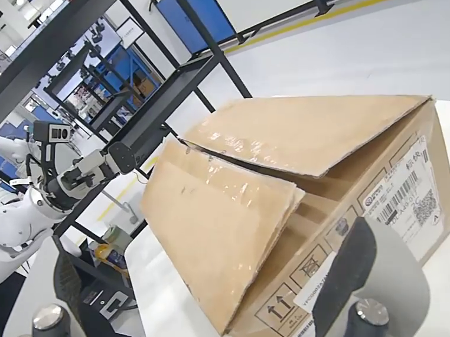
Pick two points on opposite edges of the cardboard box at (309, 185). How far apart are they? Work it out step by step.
True span: about 24.3 cm
Edge pixels: (194, 299), (402, 95)
Span in the image = sqrt((402 - 194)^2 + (299 - 95)^2) = 291 px
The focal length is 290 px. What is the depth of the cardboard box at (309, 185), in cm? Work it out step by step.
Depth = focal length * true span / span in the image = 290 * 24.3 / 291 = 24.2 cm
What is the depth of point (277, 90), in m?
2.086
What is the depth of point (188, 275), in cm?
26.7
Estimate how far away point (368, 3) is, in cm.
212.6
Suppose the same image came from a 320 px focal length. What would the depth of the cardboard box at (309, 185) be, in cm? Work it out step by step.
Depth = focal length * true span / span in the image = 320 * 24.3 / 291 = 26.7 cm
